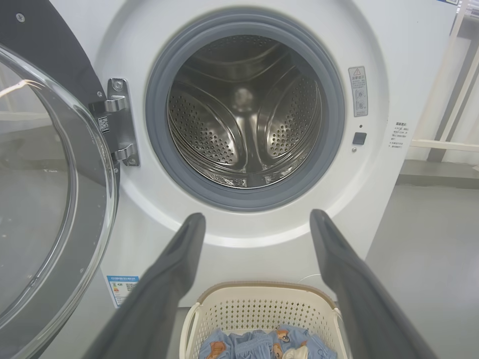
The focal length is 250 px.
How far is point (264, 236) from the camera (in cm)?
53.5
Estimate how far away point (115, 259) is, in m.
0.500
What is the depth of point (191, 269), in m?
0.084
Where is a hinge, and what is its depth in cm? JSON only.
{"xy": [110, 110], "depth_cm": 34.8}
